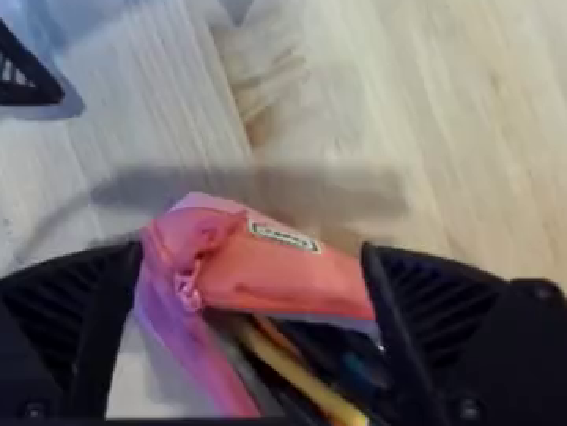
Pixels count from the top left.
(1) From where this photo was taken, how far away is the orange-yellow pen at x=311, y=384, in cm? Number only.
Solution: 28.3
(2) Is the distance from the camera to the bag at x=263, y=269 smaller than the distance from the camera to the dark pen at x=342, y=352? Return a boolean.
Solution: True
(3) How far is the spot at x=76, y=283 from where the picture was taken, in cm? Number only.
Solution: 15.6
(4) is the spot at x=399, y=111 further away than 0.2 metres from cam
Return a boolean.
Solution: True
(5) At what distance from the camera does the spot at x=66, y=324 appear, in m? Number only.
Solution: 0.141
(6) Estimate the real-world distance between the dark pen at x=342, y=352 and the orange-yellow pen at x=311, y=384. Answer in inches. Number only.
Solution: 0.9
